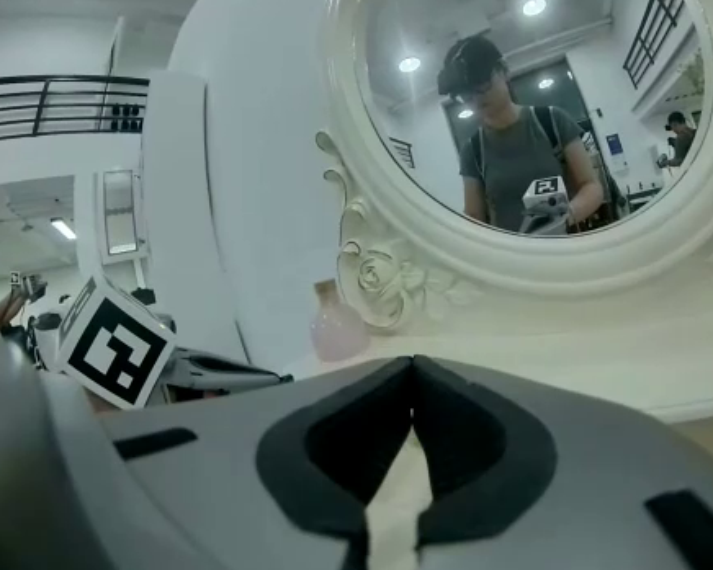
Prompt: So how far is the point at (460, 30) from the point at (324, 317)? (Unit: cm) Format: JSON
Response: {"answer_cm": 42.3}

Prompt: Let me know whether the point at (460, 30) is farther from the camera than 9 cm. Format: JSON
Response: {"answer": true}

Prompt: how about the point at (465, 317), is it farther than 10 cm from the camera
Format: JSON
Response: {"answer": true}

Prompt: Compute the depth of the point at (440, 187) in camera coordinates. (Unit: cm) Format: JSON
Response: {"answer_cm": 26.4}

